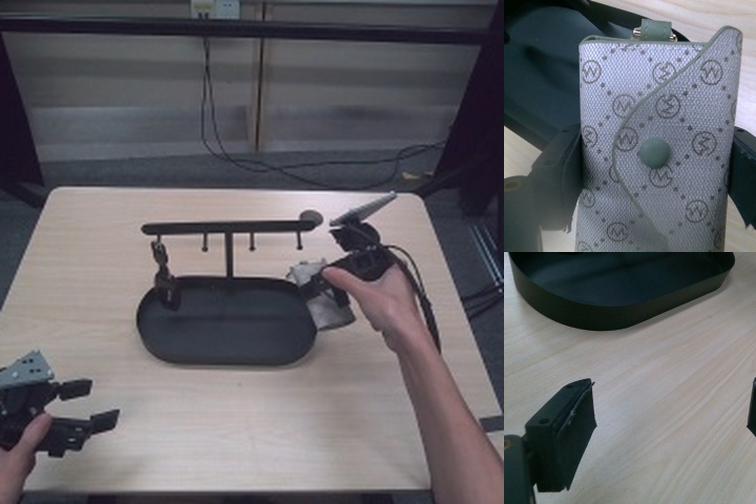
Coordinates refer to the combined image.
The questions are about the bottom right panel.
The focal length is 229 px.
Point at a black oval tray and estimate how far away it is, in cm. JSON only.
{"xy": [601, 312], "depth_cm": 19.4}
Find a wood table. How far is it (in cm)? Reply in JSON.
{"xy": [679, 373], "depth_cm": 21.2}
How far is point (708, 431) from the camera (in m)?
0.18
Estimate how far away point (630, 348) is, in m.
0.21
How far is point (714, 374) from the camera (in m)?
0.22
